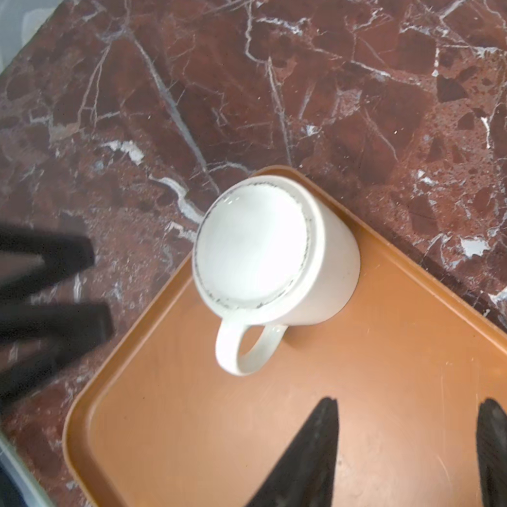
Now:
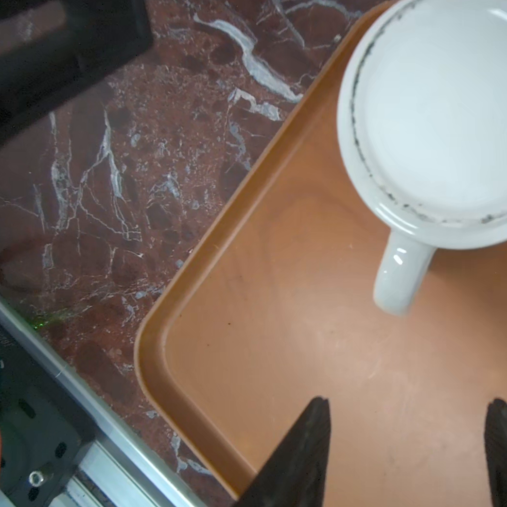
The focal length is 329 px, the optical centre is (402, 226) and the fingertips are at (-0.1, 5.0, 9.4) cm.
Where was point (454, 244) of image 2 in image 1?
[245, 321]
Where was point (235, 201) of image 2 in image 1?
[155, 303]
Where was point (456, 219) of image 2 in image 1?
[244, 306]
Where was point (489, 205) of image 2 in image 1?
[263, 297]
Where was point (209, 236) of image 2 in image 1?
[133, 331]
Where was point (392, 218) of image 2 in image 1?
[216, 309]
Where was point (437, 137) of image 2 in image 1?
[238, 261]
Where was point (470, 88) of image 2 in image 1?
[256, 234]
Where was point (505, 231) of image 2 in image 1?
[273, 313]
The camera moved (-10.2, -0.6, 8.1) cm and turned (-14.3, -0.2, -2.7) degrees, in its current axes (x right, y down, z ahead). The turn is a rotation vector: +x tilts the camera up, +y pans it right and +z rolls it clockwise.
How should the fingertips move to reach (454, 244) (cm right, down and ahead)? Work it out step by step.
Same point in image 1: (245, 321)
Lens distortion: small
With the camera's turn undone = (245, 321) rotated by (14.3, 0.2, 2.7) degrees = (250, 229)
Shift in x = 250 - 454 = -204 px
Pixels from centre = 250 - 402 = -152 px
Depth = (focal length · move right - pixels from centre · move ahead) / shift = (329 · (-10.2) - (-152) · 8.1) / (-204) = (-3355.8 - (-1231.2)) / (-204) = -2124.6 / (-204) = 10.4 cm
Right of the camera = (x - centre x) · depth / focal length = (454 - 402) · 10.4 / 329 = 1.6 cm
Down from the camera = (y - centre y) · depth / focal length = (244 - 226) · 10.4 / 329 = 0.6 cm
From the fingertips = (right, down, depth) - fingertips = (1.6, 0.6, 10.4) - (-0.1, 5.0, 9.4) = (1.7, -4.4, 1.0) cm
Between the fingers? no
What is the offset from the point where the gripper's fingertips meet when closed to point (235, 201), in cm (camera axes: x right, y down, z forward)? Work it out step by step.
Same point in image 1: (155, 303)
Lens distortion: small
With the camera's turn undone = (155, 303) rotated by (14.3, 0.2, 2.7) degrees = (161, 208)
Shift in x = 161 - 235 = -74 px
Pixels from centre = 161 - 402 = -241 px
Depth = (focal length · move right - pixels from centre · move ahead) / shift = (329 · (-10.2) - (-241) · 8.1) / (-74) = (-3355.8 - (-1952.1)) / (-74) = -1403.7 / (-74) = 19.0 cm
Right of the camera ≈ -9.6 cm
Down from the camera ≈ -1.3 cm
From the fingertips = (right, down, depth) - fingertips = (-9.6, -1.3, 19.0) - (-0.1, 5.0, 9.4) = (-9.5, -6.3, 9.6) cm
Between the fingers? no
